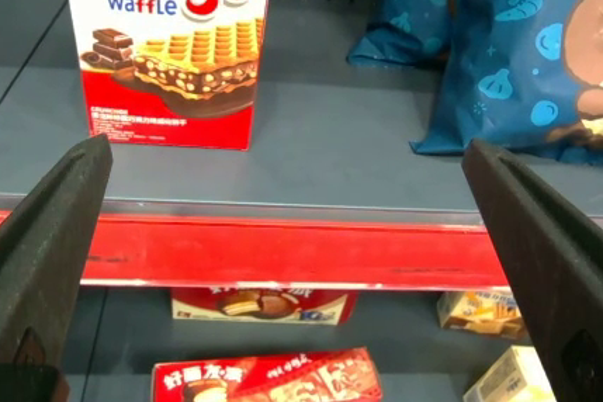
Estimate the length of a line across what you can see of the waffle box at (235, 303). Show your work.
True size ≈ 26.9 cm
Opposite edges: (171, 301), (351, 307)
Size in the image = √((351 − 171)² + (307 − 301)²) = 180 px
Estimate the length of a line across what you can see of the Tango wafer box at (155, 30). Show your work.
True size ≈ 10.9 cm
Opposite edges: (75, 30), (263, 30)
Size in the image = 263 − 75 = 188 px
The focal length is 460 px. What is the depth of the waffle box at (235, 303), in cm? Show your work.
Distance from the camera = focal length × true size ÷ size in the image = 460 × 26.9 ÷ 180 = 68.7 cm
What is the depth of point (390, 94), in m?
0.388
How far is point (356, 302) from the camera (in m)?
0.747
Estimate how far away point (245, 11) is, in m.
0.255
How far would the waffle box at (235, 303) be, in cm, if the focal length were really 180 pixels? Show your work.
Distance from the camera = focal length × true size ÷ size in the image = 180 × 26.9 ÷ 180 = 26.9 cm
